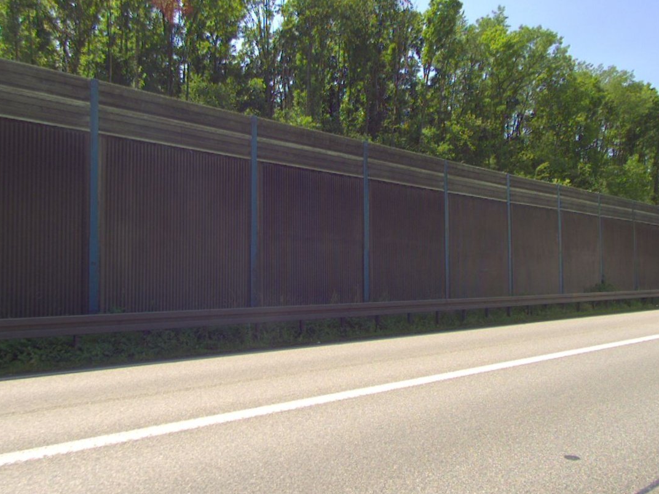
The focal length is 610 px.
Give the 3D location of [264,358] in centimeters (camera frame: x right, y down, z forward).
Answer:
(-110, 181, 1017)

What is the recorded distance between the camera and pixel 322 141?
1605 centimetres

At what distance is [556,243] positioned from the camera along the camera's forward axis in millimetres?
25233

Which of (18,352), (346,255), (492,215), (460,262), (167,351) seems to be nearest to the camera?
(18,352)

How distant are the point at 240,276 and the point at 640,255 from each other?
2476cm

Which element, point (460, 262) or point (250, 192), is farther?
point (460, 262)

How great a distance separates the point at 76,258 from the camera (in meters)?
10.9

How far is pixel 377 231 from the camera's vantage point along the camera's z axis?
17394 millimetres

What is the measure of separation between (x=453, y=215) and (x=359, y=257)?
191 inches

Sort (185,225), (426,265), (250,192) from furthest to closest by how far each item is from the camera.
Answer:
1. (426,265)
2. (250,192)
3. (185,225)

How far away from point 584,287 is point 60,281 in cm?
2229

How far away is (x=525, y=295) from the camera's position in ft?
66.5

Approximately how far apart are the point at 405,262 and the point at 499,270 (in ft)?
17.4

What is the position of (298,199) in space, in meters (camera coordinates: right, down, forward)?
(-0.80, -1.12, 15.23)

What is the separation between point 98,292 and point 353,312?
5.90 m

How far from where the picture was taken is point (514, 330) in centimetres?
1593

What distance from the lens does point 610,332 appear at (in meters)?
15.9

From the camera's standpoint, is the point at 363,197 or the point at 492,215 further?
the point at 492,215

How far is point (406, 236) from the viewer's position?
18.3 m

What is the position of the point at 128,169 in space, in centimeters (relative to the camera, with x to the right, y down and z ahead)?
(-402, -149, 1189)

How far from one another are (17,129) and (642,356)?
11.9 metres

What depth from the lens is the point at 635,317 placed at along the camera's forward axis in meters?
21.0

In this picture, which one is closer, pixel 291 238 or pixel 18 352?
pixel 18 352
